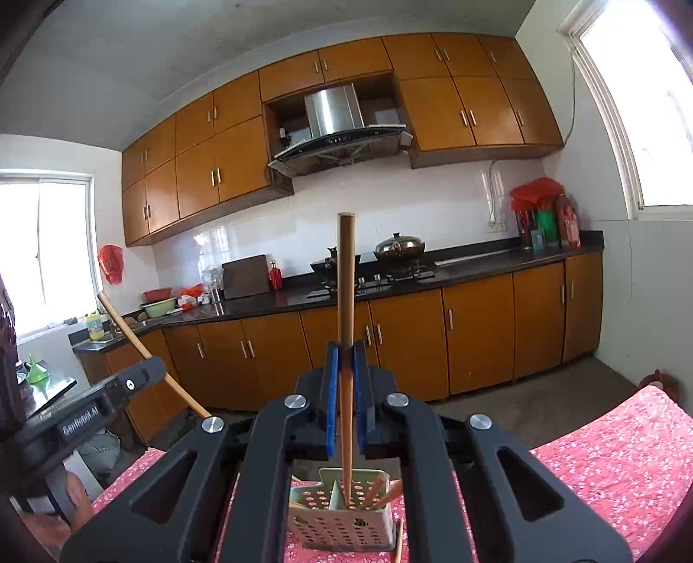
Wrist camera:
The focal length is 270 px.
### What is the depth value of point [364, 69], in metres? Number only.
1.33

### Next, the distance between point [322, 418] and point [295, 370]. I need it in metres. Number only.
1.51

### what is distance of point [322, 418] to the camera
I need it in metres. Number only.
0.07

### Who is nearer to the camera, point [431, 175] or point [556, 302]?
point [556, 302]

### Tell me the distance between the camera and point [295, 370]. I need it in metres. Number only.
1.48

